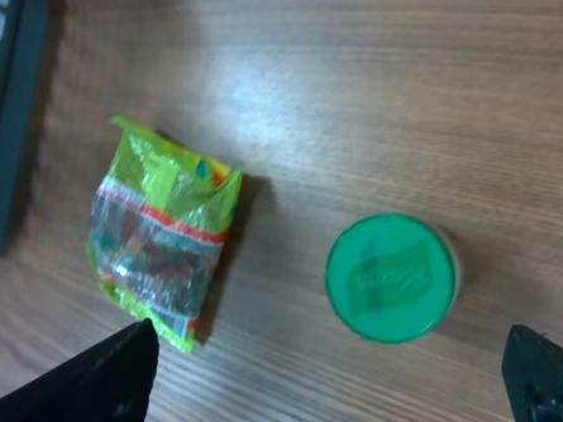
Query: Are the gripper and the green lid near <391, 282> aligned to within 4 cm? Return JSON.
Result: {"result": false}
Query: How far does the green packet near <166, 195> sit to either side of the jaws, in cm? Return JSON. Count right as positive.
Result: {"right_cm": -13.8}
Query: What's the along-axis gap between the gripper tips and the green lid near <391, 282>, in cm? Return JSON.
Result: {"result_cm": 9.7}
